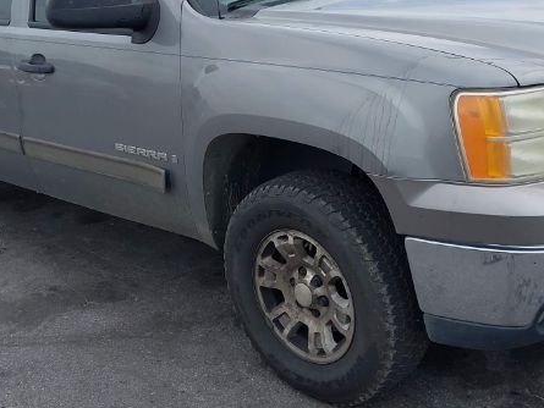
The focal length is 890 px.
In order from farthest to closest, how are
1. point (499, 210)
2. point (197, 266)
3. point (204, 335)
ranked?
point (197, 266), point (204, 335), point (499, 210)

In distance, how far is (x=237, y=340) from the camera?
3.84 metres

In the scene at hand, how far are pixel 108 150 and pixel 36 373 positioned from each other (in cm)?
96

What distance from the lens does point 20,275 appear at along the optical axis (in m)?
4.77

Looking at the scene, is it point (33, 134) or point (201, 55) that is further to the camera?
point (33, 134)

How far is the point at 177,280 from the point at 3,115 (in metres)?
1.19

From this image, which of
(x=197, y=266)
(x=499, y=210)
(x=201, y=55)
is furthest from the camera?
(x=197, y=266)

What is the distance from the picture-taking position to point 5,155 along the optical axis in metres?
4.59

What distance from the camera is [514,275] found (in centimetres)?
256

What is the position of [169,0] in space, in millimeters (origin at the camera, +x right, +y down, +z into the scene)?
(-402, -796, 3460)

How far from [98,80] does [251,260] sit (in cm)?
109

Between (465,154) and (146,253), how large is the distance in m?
2.72

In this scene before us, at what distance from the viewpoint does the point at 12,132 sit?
4.40m

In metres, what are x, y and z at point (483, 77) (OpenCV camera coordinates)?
(0.61, -0.36, 2.53)

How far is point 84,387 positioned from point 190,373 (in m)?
0.41

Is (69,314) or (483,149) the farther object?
(69,314)

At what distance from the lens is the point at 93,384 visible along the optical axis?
141 inches

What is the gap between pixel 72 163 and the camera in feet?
13.4

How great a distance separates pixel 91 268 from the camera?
4.79 meters

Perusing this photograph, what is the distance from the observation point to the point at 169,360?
371 centimetres

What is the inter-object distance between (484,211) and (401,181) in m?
0.27

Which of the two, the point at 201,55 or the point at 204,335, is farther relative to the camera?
the point at 204,335

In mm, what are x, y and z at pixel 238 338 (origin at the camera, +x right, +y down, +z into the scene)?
(-140, 574, 3848)
